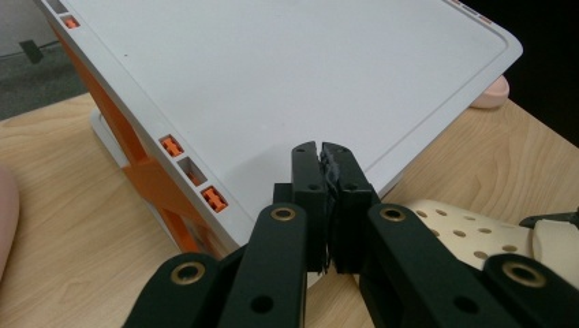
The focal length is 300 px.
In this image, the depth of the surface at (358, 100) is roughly fifteen centimetres.
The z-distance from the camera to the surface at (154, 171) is fourteen centimetres.
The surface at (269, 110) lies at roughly thirteen centimetres from the camera.
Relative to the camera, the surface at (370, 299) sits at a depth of eight centimetres.
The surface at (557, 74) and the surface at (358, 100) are sixty-five centimetres apart.
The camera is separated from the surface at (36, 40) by one hundred sixteen centimetres.
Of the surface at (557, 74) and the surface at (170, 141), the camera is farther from the surface at (557, 74).
